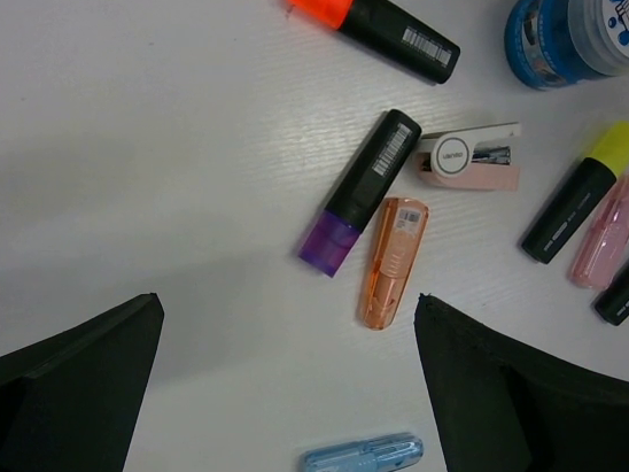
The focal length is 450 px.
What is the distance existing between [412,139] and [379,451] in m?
0.205

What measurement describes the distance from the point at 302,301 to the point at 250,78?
13.4 cm

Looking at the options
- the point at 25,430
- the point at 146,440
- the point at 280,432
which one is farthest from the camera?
the point at 280,432

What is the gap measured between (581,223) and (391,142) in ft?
0.486

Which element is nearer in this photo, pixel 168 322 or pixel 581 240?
pixel 168 322

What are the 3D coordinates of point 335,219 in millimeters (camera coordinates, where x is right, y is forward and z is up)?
(12, 262, 9)

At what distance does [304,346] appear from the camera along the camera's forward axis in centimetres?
28.3

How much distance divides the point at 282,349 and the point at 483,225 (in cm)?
15.5

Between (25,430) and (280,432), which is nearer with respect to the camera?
(25,430)

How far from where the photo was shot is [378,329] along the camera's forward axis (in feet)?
0.938

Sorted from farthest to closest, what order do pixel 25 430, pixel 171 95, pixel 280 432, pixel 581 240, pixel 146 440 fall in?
pixel 581 240 > pixel 280 432 > pixel 146 440 > pixel 171 95 > pixel 25 430

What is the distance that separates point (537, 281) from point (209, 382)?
0.768ft

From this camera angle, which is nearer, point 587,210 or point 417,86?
point 417,86

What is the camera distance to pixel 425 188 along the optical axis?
0.943 ft

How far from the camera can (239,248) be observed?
0.264 meters

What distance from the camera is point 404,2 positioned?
0.267 m

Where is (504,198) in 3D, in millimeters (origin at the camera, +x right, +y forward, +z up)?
(126, 302, 25)

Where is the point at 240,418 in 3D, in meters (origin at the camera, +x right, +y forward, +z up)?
(-0.047, 0.280, -0.116)

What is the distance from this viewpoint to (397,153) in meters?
0.267

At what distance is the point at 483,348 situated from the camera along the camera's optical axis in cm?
9.5

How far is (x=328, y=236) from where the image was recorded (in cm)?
26.3

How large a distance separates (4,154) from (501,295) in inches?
12.33

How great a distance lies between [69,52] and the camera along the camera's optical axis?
0.229 m
